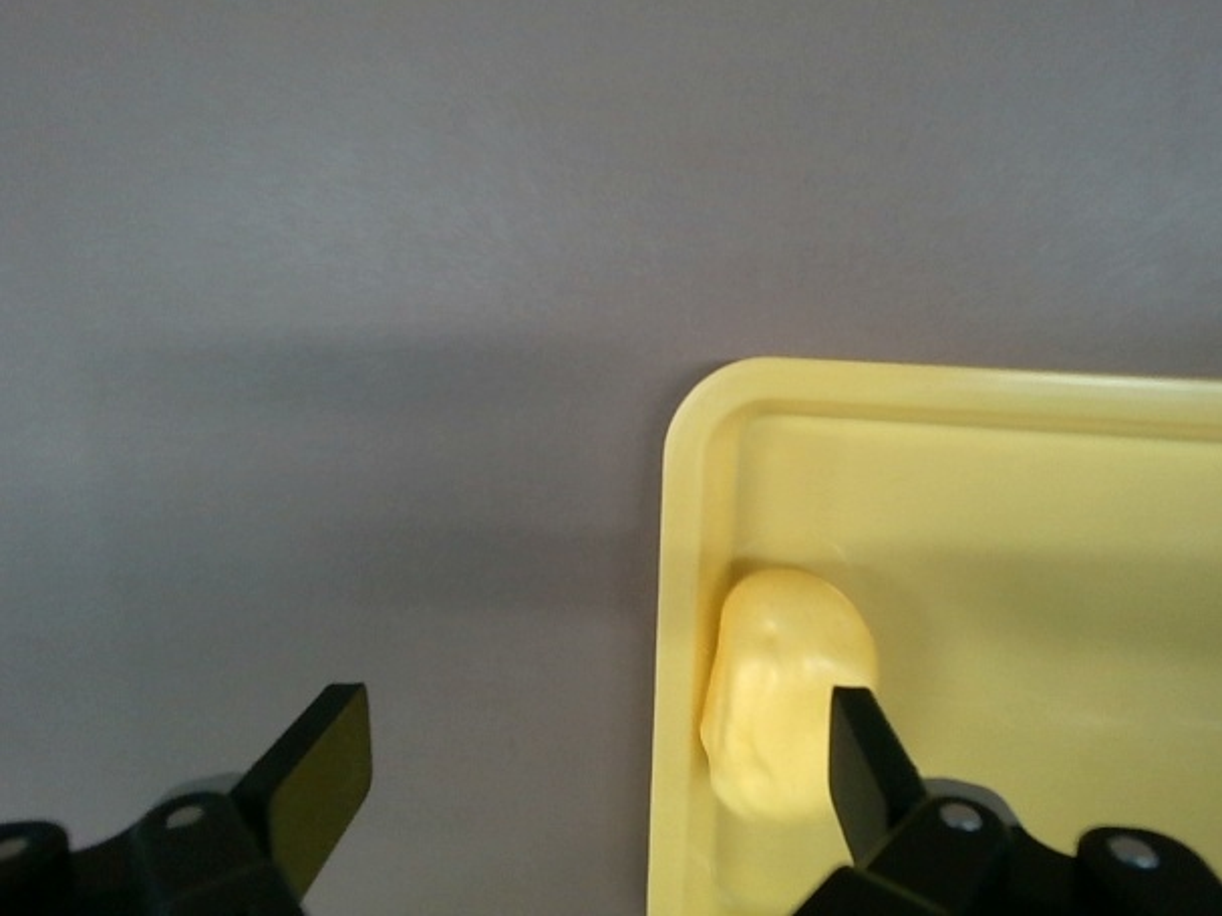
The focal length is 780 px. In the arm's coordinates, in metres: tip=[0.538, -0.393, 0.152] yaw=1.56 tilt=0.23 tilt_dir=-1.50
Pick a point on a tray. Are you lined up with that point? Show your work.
Tray: at (1057, 548)
Going straight down, the gripper lands at: (708, 558)
Gap right in the image ≈ 0.131 m
Gap up in the image ≈ 0.004 m
Image right, in the arm's axes = (cos(yaw), sin(yaw)) = (cos(1.56), sin(1.56)) = (0.011, 1.000)
Image up, in the arm's axes = (-sin(yaw), cos(yaw)) = (-1.000, 0.011)
Move = gap right × image right + gap up × image up = 0.131 × (0.011, 1.000) + 0.004 × (-1.000, 0.011) = (-0.003, 0.131) m
New position = tip + move = (0.538, -0.393) + (-0.003, 0.131) = (0.535, -0.262) m
Length of the move = √((-0.003)² + 0.131²) = 0.131 m
Lined up (within 0.02 m)? 0.131 ≥ 0.02, so no
